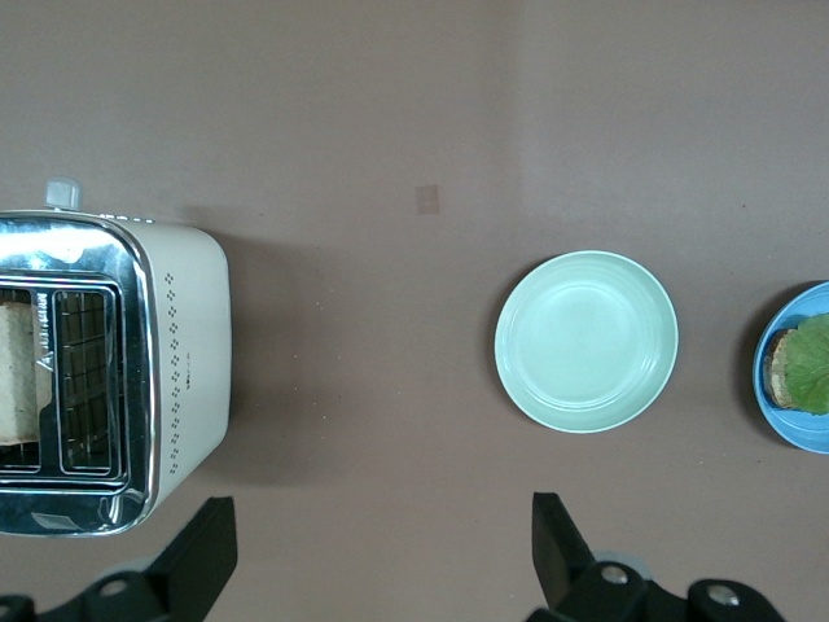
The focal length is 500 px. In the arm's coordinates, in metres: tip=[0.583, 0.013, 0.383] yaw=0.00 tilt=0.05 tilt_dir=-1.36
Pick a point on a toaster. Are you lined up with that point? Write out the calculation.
Toaster: pixel (117, 301)
Spot straight below the gripper: (405, 324)
Offset right in the picture: about -0.204 m
Offset up in the picture: about 0.050 m
Picture right, in the arm's axes = (cos(yaw), sin(yaw)) = (cos(0.00), sin(0.00)) = (1.000, 0.000)
Picture up, in the arm's axes = (-sin(yaw), cos(yaw)) = (0.000, 1.000)
Move = offset right * picture right + offset up * picture up = -0.204 * (1.000, 0.000) + 0.050 * (0.000, 1.000) = (-0.204, 0.050) m
Target = tip + move = (0.583, 0.013) + (-0.204, 0.050) = (0.379, 0.063) m
Length of the move = sqrt((-0.204)^2 + 0.050^2) = 0.210 m
Lined up (within 0.02 m)? 0.210 >= 0.02, so no
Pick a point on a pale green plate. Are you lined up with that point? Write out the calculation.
Pale green plate: pixel (586, 333)
Spot straight below the gripper: (405, 324)
Offset right in the picture: about 0.199 m
Offset up in the picture: about -0.015 m
Picture right, in the arm's axes = (cos(yaw), sin(yaw)) = (cos(0.00), sin(0.00)) = (1.000, 0.000)
Picture up, in the arm's axes = (-sin(yaw), cos(yaw)) = (0.000, 1.000)
Move = offset right * picture right + offset up * picture up = 0.199 * (1.000, 0.000) + (-0.015) * (0.000, 1.000) = (0.199, -0.015) m
Target = tip + move = (0.583, 0.013) + (0.199, -0.015) = (0.782, -0.002) m
Length of the move = sqrt(0.199^2 + (-0.015)^2) = 0.200 m
Lined up (within 0.02 m)? 0.200 >= 0.02, so no
